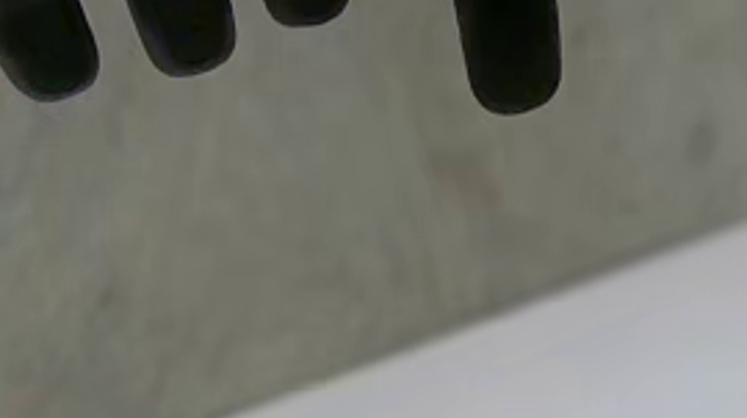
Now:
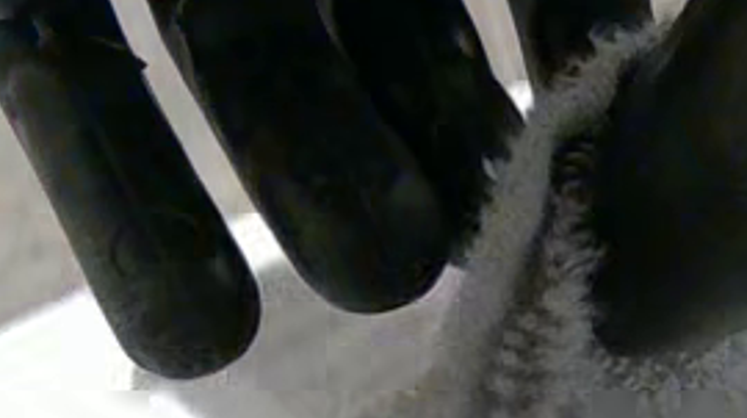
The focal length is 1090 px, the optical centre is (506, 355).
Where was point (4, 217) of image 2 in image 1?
[21, 414]
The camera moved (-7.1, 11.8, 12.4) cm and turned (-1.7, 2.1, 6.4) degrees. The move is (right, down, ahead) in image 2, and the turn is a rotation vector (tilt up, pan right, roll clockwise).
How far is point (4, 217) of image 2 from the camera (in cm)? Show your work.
Match in image 1: (21, 414)
Lens distortion: small
Without the rotation = (21, 414) rotated by (1.7, -2.1, -6.4) degrees = (-19, 439)
Shift in y = 439 - 217 = 222 px
Pixels from centre = 439 - 355 = 84 px
Depth = (focal length × move down - pixels from centre × move ahead) / shift = (1090 × 11.8 - 84 × 12.4) / 222 = (12862 - 1041.6) / 222 = 11820.4 / 222 = 53.2 cm
